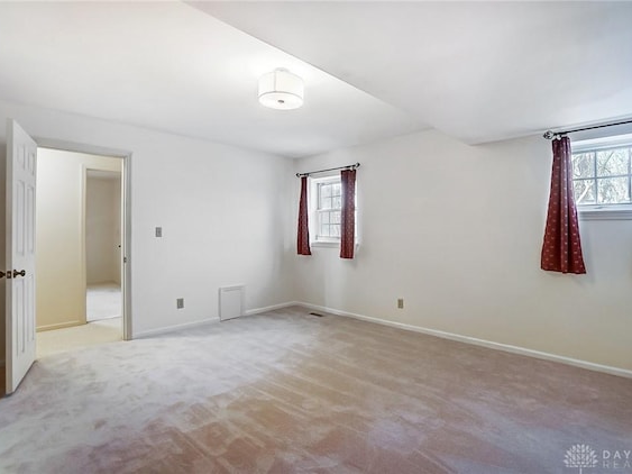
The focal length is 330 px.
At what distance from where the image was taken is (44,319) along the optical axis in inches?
173

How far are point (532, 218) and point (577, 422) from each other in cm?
188

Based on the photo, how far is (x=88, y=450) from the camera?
1.90 meters

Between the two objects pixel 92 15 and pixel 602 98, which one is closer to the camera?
pixel 92 15

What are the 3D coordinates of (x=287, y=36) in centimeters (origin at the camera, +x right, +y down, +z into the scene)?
(-14, -101, 165)

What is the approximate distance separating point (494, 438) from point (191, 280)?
3719mm

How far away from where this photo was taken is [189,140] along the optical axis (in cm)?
436

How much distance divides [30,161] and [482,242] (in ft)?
14.9

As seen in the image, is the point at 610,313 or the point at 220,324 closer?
the point at 610,313

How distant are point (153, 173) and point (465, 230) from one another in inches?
148

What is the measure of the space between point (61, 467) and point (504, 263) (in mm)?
3841

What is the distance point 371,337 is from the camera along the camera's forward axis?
385 centimetres

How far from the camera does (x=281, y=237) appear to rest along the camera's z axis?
5.52 metres

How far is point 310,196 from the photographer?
5.36 meters

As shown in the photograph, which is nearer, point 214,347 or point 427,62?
point 427,62

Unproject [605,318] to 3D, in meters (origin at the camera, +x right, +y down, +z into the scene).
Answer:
(2.60, 0.73, 2.84)

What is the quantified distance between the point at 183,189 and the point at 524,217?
4.01 metres

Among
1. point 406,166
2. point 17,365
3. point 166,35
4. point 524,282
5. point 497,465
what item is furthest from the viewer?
point 406,166

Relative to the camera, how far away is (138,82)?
9.03ft

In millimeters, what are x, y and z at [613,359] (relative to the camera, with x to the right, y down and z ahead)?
(2640, 1090, 2802)

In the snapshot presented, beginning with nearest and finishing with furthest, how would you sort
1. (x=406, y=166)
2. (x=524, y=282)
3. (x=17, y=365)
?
(x=17, y=365) < (x=524, y=282) < (x=406, y=166)

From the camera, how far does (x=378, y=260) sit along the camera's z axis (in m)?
4.48

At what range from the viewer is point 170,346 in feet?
11.9
